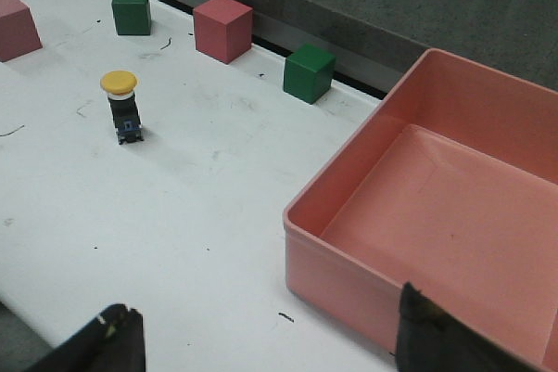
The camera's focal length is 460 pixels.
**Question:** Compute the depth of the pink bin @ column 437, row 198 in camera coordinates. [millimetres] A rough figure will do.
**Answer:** 506

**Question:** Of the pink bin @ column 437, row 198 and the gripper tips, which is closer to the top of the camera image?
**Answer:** the pink bin @ column 437, row 198

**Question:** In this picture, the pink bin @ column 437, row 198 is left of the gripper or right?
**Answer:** right

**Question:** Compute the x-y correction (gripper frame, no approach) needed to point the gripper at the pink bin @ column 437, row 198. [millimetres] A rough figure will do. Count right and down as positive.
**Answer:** 192, 96

